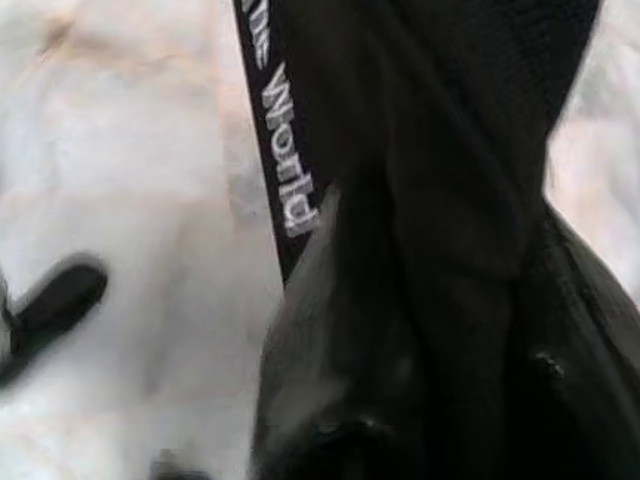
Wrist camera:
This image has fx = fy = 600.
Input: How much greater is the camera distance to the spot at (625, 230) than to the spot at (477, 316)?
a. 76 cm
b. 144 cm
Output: a.
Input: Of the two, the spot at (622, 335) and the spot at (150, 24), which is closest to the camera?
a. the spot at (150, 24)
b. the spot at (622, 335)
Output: b.
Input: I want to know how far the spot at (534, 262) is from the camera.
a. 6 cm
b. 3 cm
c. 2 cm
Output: a.
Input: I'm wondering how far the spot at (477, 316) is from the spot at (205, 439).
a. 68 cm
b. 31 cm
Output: a.
